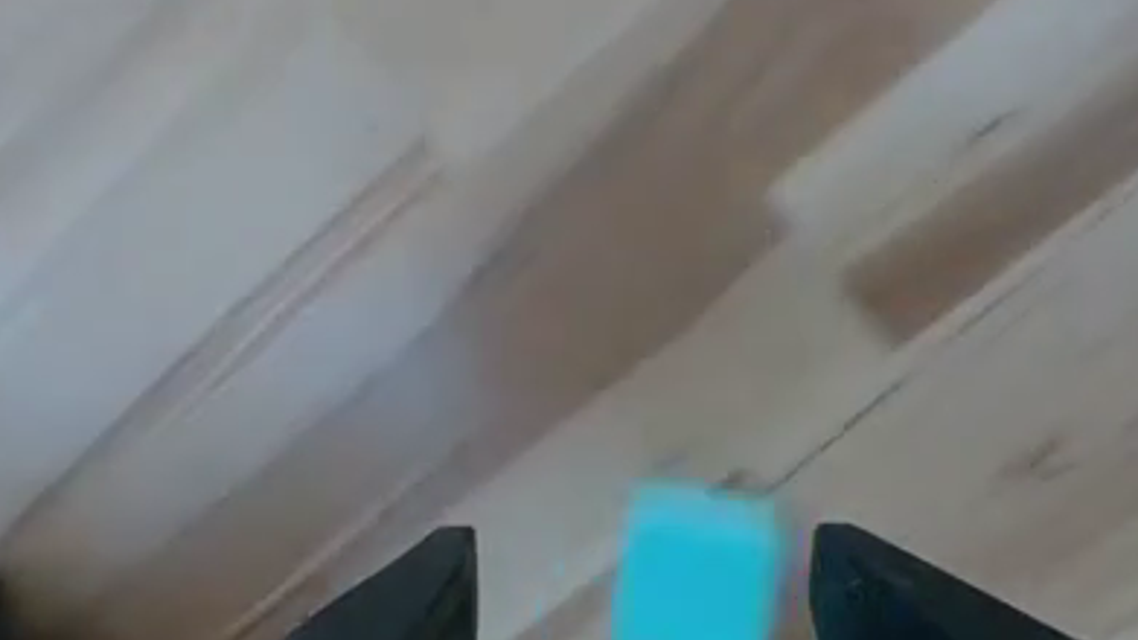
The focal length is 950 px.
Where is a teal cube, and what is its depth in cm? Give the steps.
Pixel: (697, 577)
Edge pixels: (619, 561), (782, 590)
Apparent size = √((782 - 619)² + (590 - 561)²) = 166 px
Physical size ≈ 3.2 cm
Depth = focal length × physical size / apparent size = 950 × 3.2 / 166 = 18.3 cm
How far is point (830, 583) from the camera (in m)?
0.100
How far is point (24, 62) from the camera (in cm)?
20.1
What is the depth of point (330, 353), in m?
0.208
